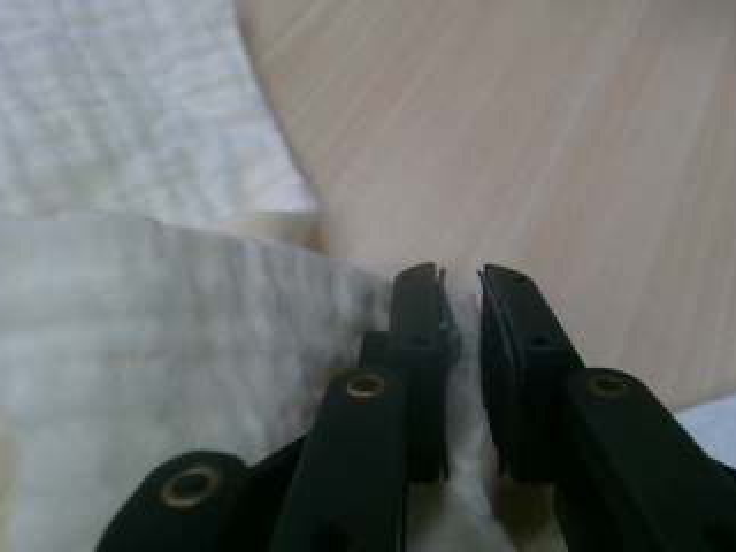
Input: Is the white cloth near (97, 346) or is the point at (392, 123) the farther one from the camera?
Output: The point at (392, 123)
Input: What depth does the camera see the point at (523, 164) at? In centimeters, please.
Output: Approx. 13.1 centimeters
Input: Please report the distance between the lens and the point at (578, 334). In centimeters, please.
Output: Approx. 11.2 centimeters
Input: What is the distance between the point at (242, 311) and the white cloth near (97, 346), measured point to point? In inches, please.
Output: Approx. 1.0 inches
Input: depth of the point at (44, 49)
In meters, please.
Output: Approx. 0.151 meters
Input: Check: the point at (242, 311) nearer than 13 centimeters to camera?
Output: Yes
